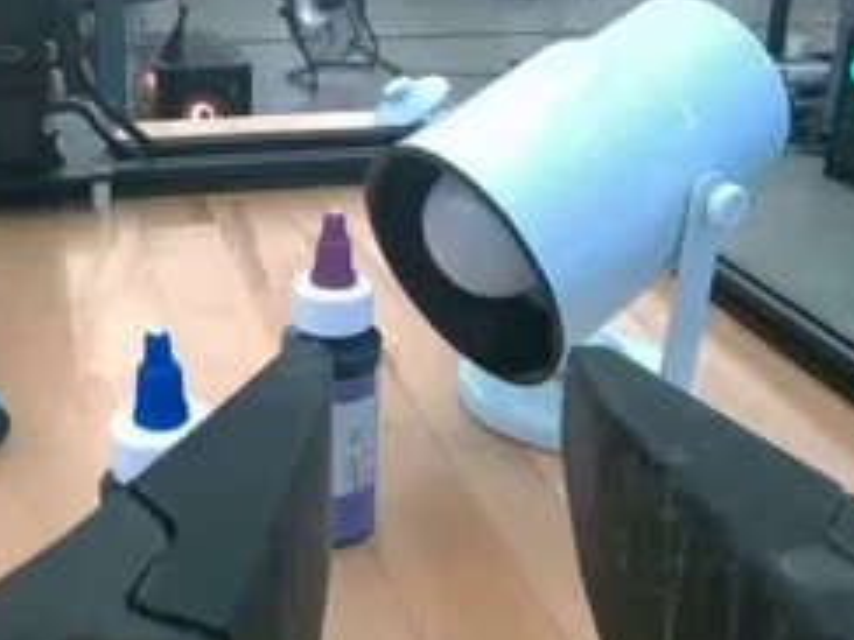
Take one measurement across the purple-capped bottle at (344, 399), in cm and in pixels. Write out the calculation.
Actual size ~ 10.6 cm
Endpoints: (318, 245), (367, 535)
Apparent size = sqrt((367 - 318)**2 + (535 - 245)**2) = 294 px
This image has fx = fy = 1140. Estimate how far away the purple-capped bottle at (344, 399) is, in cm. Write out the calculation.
Depth = focal length * actual size / apparent size = 1140 * 10.6 / 294 = 41.1 cm
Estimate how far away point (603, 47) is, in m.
0.458
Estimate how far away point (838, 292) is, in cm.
241.3
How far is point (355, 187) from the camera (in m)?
0.786
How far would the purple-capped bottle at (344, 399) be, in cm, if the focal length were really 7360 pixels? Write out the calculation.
Depth = focal length * actual size / apparent size = 7360 * 10.6 / 294 = 265.4 cm
